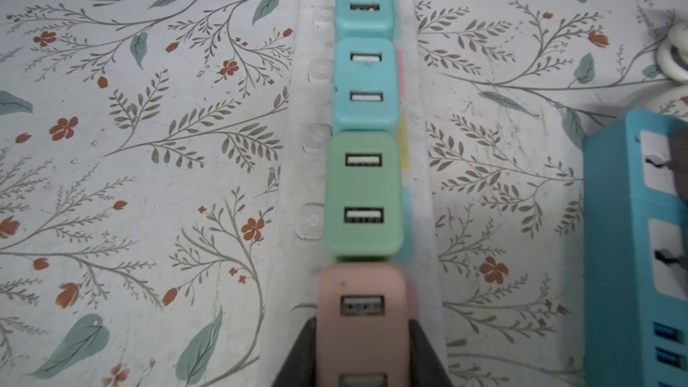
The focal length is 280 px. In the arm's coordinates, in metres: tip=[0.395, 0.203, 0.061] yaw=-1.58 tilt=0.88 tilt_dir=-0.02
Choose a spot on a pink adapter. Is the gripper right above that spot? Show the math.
Pink adapter: pixel (362, 342)
Where the gripper would land: (360, 334)
Error right in the image: about 0.000 m
Error up in the image: about -0.001 m
Image right, in the arm's axes = (cos(yaw), sin(yaw)) = (cos(-1.58), sin(-1.58)) = (-0.009, -1.000)
Image up, in the arm's axes = (-sin(yaw), cos(yaw)) = (1.000, -0.009)
Move = error right * image right + error up * image up = 0.000 * (-0.009, -1.000) + (-0.001) * (1.000, -0.009) = (-0.001, 0.000) m
Goal = tip + move = (0.395, 0.203) + (-0.001, 0.000) = (0.394, 0.203) m
Length of the move = sqrt((-0.001)^2 + 0.000^2) = 0.001 m
Lined up (within 0.02 m)? 0.001 < 0.02, so yes
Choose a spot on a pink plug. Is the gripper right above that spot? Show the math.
Pink plug: pixel (362, 278)
Where the gripper would land: (360, 334)
Error right in the image: about 0.000 m
Error up in the image: about 0.015 m
Image right, in the arm's axes = (cos(yaw), sin(yaw)) = (cos(-1.58), sin(-1.58)) = (-0.009, -1.000)
Image up, in the arm's axes = (-sin(yaw), cos(yaw)) = (1.000, -0.009)
Move = error right * image right + error up * image up = 0.000 * (-0.009, -1.000) + 0.015 * (1.000, -0.009) = (0.015, 0.000) m
Goal = tip + move = (0.395, 0.203) + (0.015, 0.000) = (0.410, 0.203) m
Length of the move = sqrt(0.015^2 + 0.000^2) = 0.015 m
Lined up (within 0.02 m)? 0.015 < 0.02, so yes
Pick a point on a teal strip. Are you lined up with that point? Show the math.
Teal strip: pixel (614, 299)
Where the gripper would land: (360, 334)
Error right in the image: about 0.126 m
Error up in the image: about 0.010 m
Image right, in the arm's axes = (cos(yaw), sin(yaw)) = (cos(-1.58), sin(-1.58)) = (-0.009, -1.000)
Image up, in the arm's axes = (-sin(yaw), cos(yaw)) = (1.000, -0.009)
Move = error right * image right + error up * image up = 0.126 * (-0.009, -1.000) + 0.010 * (1.000, -0.009) = (0.009, -0.126) m
Goal = tip + move = (0.395, 0.203) + (0.009, -0.126) = (0.404, 0.077) m
Length of the move = sqrt(0.009^2 + (-0.126)^2) = 0.126 m
Lined up (within 0.02 m)? 0.126 >= 0.02, so no
